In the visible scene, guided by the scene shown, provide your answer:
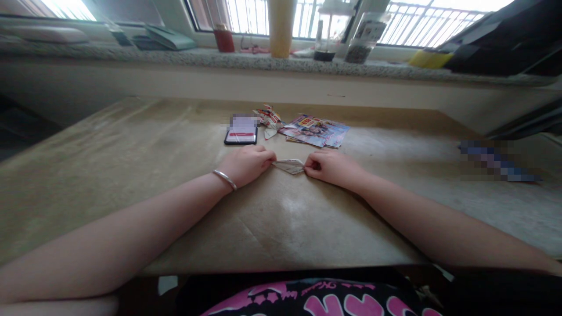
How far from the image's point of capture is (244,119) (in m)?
0.409

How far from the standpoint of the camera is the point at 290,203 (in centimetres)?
24.6

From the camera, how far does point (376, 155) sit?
1.154 feet

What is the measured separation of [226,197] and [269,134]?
0.747 feet

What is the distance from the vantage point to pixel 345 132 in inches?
16.35

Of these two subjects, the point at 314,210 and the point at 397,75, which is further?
the point at 397,75

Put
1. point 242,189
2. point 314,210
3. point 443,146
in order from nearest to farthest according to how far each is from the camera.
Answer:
point 314,210 → point 242,189 → point 443,146

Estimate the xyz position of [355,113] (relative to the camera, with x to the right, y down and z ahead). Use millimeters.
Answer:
(253, -218, 507)

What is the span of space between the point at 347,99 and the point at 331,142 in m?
0.298

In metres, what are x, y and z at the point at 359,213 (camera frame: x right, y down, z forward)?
(0.130, 0.127, 0.245)

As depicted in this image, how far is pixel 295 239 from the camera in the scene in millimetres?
206

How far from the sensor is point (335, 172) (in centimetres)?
24.3

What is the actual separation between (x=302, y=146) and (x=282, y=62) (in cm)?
32.5

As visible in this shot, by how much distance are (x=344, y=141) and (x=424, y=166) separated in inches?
7.66

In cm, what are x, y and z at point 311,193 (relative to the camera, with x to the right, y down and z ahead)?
(4.9, 8.8, 26.3)

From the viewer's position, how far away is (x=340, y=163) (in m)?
0.239

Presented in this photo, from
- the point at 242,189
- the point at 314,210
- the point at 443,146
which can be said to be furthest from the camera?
the point at 443,146

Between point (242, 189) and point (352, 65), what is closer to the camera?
point (242, 189)

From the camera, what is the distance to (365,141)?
39.0 cm

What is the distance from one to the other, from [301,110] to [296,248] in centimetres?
50.7

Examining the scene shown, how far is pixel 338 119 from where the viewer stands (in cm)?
46.8

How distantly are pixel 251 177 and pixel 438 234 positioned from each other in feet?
0.933

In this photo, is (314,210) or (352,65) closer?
(314,210)
